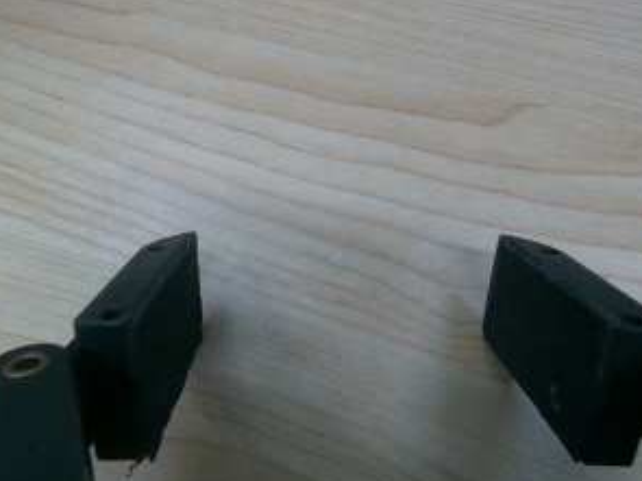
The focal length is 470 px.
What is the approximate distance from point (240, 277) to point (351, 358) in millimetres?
32

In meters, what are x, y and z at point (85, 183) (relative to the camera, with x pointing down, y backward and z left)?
(-0.015, -0.125, 0.064)

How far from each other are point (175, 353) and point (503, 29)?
15.0 cm

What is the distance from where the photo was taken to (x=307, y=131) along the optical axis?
13.7cm

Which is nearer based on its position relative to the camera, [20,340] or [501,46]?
[20,340]

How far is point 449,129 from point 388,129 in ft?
0.058

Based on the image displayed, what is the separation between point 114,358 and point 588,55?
166 millimetres

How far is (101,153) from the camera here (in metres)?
0.130

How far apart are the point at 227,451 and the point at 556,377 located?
2.46 inches

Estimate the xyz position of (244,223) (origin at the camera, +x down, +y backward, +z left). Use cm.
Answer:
(-0.4, -12.1, 2.0)

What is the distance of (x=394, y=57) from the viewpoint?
153 millimetres

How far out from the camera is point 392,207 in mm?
125

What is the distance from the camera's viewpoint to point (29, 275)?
0.111m

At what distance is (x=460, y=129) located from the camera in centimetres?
13.9

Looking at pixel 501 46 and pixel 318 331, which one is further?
pixel 501 46

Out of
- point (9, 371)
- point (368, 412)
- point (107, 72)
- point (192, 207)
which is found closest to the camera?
point (9, 371)

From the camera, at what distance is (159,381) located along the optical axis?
71mm

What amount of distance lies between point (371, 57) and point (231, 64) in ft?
0.146

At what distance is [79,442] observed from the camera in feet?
0.161

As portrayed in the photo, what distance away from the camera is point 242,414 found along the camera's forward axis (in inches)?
3.84

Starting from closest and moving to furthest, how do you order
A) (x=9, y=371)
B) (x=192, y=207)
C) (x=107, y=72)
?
(x=9, y=371), (x=192, y=207), (x=107, y=72)

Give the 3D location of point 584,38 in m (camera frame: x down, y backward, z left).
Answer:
(-0.067, -0.161, -0.087)

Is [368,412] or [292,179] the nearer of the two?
[368,412]
